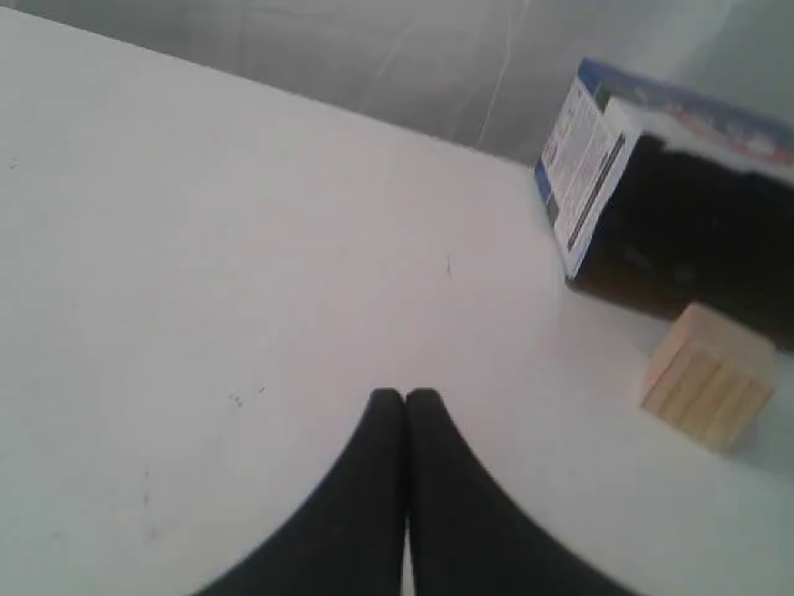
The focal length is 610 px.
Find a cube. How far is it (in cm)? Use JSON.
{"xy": [707, 376], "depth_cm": 40.7}
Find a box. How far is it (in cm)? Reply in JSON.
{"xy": [676, 200], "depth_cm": 50.0}
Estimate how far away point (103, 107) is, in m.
0.559
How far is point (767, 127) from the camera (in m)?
0.656
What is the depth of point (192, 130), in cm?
57.8
